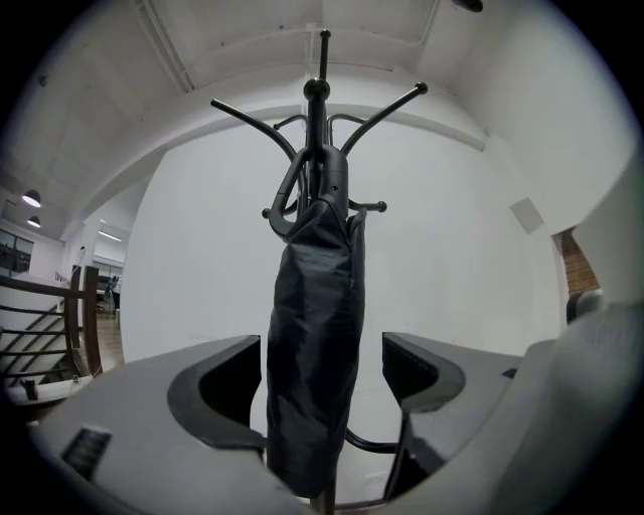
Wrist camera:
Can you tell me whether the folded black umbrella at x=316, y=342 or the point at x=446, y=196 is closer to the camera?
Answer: folded black umbrella at x=316, y=342
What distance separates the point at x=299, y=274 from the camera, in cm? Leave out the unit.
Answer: 9.8
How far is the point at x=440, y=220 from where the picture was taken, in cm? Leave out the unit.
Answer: 51.7
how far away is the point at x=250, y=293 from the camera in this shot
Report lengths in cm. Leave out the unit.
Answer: 45.6
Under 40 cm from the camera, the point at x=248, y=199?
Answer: No.
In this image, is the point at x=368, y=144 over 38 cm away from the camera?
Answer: Yes.
